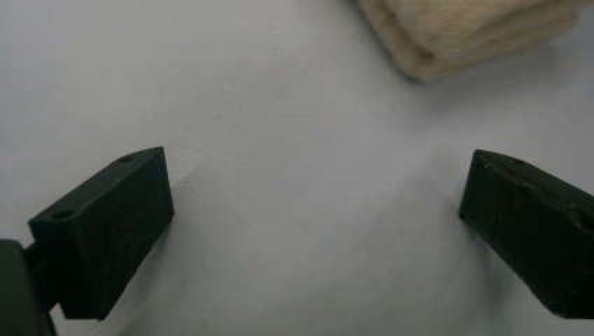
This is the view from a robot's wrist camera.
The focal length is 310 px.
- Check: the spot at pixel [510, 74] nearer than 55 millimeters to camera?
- No
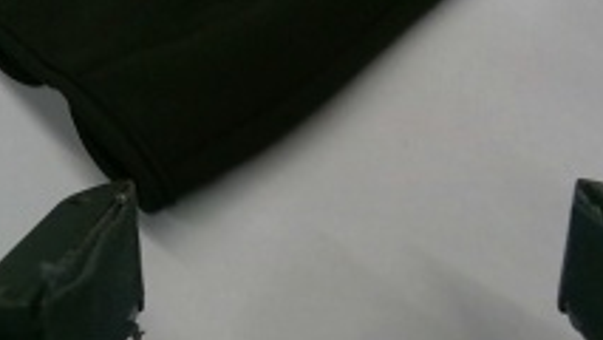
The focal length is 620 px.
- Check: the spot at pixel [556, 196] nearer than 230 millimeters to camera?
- Yes
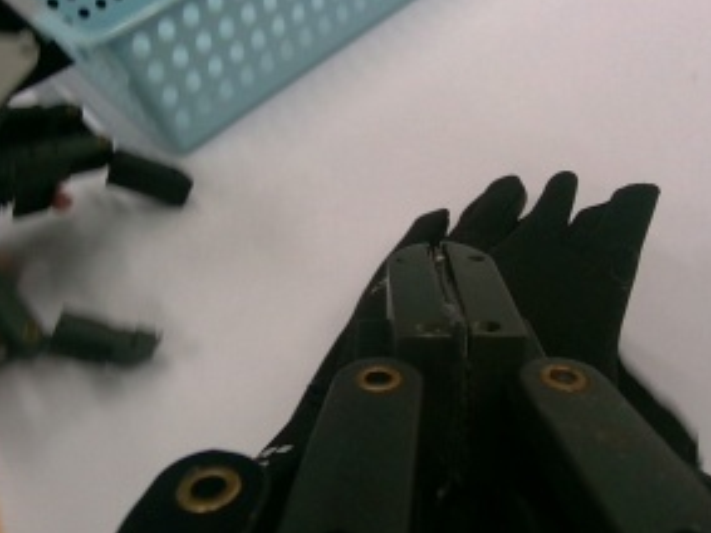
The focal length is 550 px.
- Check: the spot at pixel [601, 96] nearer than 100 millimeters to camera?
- No
